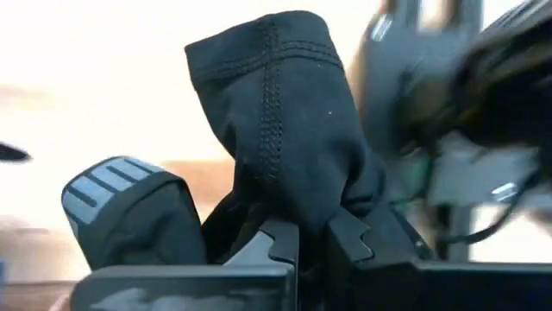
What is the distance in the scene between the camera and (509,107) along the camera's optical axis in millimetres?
91

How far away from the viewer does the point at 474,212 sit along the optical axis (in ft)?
0.768

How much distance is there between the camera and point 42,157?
18.5cm

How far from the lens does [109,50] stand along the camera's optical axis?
0.641 ft

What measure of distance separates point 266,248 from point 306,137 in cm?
4.1

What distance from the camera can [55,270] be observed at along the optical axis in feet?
0.600

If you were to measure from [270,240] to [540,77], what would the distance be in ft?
0.304

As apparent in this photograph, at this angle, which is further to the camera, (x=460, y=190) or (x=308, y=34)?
(x=460, y=190)

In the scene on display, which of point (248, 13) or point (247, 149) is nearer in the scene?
point (247, 149)

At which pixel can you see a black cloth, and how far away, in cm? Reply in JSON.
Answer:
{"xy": [285, 121], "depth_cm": 9.2}

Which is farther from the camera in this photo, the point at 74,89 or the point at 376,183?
the point at 74,89

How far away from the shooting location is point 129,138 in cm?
19.4

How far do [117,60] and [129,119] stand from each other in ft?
0.141

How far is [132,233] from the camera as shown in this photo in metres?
0.096

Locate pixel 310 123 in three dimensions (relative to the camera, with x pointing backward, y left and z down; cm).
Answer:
(-9.3, -1.0, -1.1)

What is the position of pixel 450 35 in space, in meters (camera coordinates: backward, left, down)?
(-0.233, -0.144, -0.101)

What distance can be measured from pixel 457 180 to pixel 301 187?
0.643 feet

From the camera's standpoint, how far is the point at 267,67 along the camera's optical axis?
9.7 centimetres
